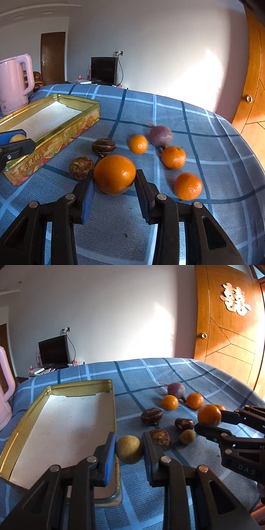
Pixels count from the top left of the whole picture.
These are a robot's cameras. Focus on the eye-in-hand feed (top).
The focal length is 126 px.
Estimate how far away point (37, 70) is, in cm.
310.5
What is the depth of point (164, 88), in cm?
125.8
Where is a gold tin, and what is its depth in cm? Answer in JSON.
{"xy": [64, 135], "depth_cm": 23.4}
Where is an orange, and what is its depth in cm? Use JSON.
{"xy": [114, 173], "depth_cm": 9.6}
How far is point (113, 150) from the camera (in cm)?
24.9
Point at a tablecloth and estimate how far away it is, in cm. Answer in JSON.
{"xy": [214, 153], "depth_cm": 24.4}
